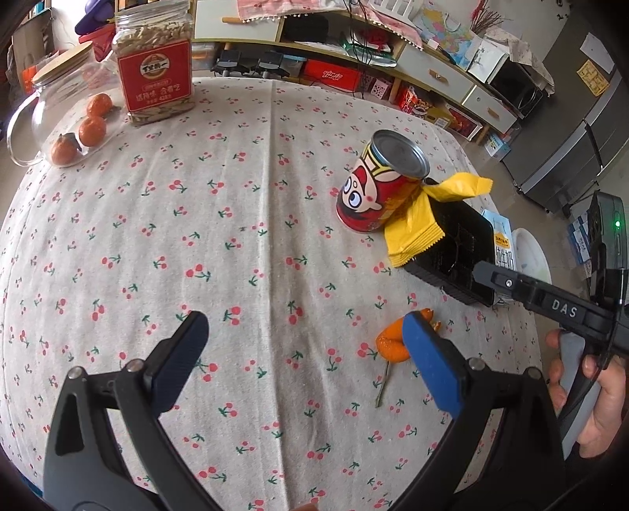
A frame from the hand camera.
camera depth of the spot at pixel (153, 101) - 199 millimeters
larger camera distance the spot at pixel (324, 184) or the spot at pixel (118, 297) - The spot at pixel (324, 184)
more distant of the spot at pixel (322, 438) / the spot at pixel (327, 87) - The spot at pixel (327, 87)
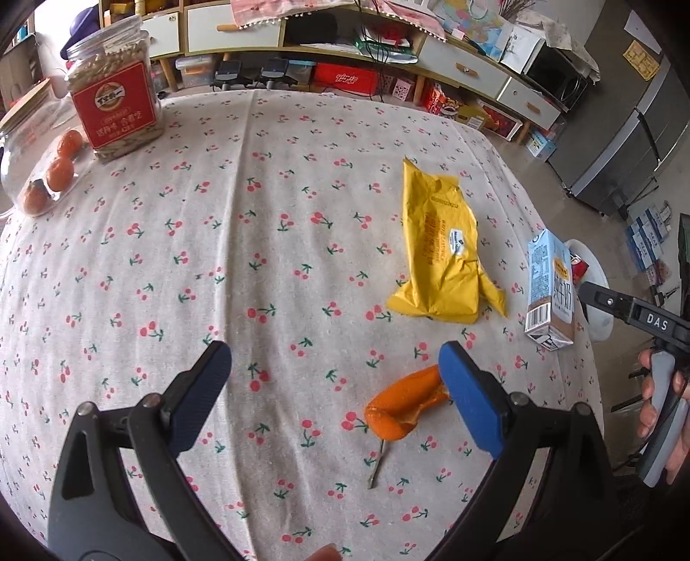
camera depth of the spot at pixel (183, 285) - 158 millimeters
larger camera distance the spot at pixel (550, 198) or the spot at pixel (310, 414) - The spot at pixel (550, 198)
more distant of the spot at pixel (180, 135) / the spot at pixel (302, 474) - The spot at pixel (180, 135)
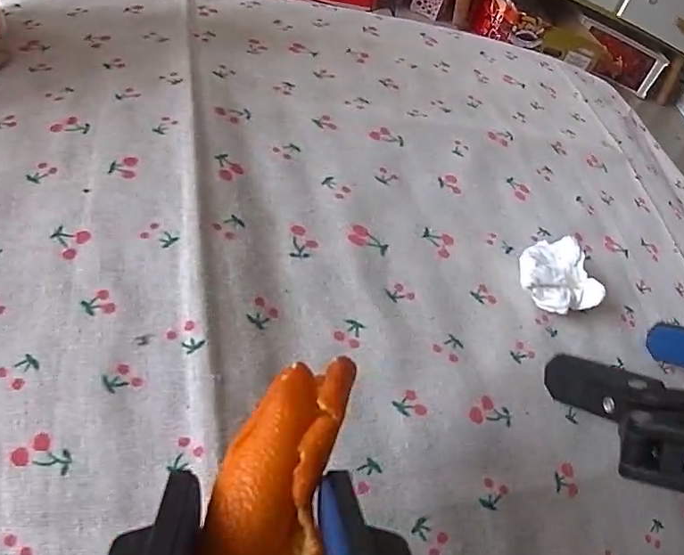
camera depth of the spot at pixel (506, 409) - 199 millimeters
larger camera distance the spot at pixel (426, 173) or the spot at pixel (619, 508) - The spot at pixel (426, 173)
more distant of the spot at pixel (596, 63) / the spot at pixel (4, 481) - The spot at pixel (596, 63)
